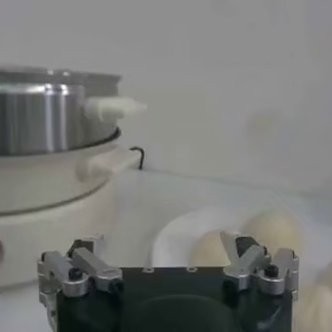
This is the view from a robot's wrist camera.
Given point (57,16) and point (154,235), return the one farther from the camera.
Point (57,16)
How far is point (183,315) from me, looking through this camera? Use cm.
12.6cm
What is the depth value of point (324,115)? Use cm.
58.3cm
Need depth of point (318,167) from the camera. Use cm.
60.9cm
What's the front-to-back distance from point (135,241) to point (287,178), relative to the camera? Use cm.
25.5cm
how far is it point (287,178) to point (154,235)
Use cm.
35.6cm
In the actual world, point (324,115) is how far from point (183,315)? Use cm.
56.6cm
